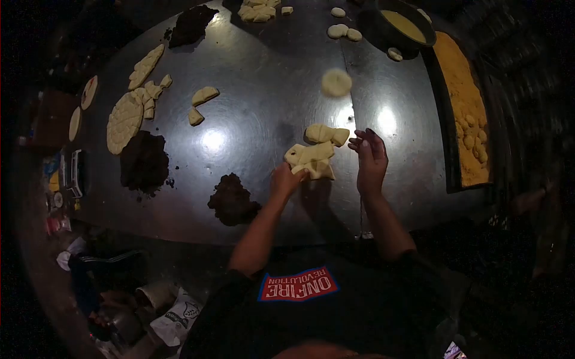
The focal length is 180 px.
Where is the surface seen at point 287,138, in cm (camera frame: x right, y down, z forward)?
(-1.8, -12.7, 57.4)

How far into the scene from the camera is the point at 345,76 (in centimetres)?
33.1

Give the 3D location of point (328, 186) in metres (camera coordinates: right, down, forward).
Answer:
(0.110, 0.024, 0.568)

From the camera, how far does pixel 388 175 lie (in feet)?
1.842

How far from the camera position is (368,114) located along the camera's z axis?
22.21 inches

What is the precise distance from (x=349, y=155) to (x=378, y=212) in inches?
10.27

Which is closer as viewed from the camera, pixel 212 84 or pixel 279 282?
pixel 279 282

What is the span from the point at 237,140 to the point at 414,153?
0.630 metres

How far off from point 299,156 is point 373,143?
0.817 feet

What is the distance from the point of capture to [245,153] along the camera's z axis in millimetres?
581

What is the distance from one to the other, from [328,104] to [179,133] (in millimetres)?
546

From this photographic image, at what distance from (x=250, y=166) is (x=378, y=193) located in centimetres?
39.3

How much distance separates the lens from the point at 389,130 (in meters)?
0.558

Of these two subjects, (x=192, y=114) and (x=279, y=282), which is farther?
(x=192, y=114)

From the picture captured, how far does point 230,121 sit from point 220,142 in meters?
0.078

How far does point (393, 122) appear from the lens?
1.820 ft

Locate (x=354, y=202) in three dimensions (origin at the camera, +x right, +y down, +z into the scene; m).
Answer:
(0.201, 0.080, 0.581)

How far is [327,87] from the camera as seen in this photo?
33.8cm

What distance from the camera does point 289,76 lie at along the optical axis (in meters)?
0.582

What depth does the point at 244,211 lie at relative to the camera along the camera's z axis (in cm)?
58.1

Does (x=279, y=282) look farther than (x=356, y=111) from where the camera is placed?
No
